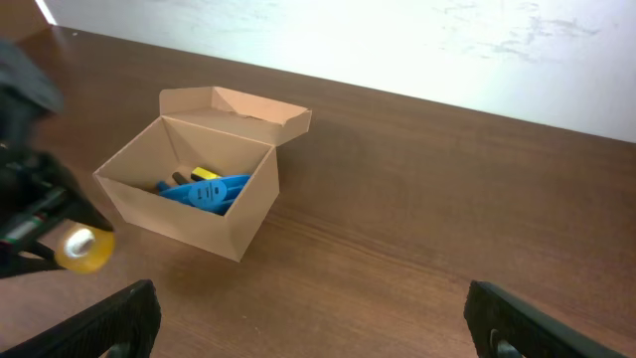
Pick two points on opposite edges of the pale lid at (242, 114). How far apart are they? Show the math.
Physical span ≈ 23.6 cm
Edge pixels: (160, 94), (307, 130)
Span in the image = √((307 - 160)² + (130 - 94)²) = 151 px
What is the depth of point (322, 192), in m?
0.522
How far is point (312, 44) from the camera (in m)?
0.716
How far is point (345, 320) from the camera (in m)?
0.385
